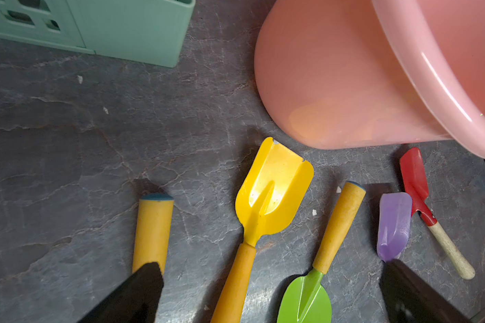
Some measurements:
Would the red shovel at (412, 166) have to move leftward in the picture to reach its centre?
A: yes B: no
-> A
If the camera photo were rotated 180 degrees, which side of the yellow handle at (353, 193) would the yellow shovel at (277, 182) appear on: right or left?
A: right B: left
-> A
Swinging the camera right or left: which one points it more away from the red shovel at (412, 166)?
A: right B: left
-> B
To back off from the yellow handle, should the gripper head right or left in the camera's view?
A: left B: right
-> A
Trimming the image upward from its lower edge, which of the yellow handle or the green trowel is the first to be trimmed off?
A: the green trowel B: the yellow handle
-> A
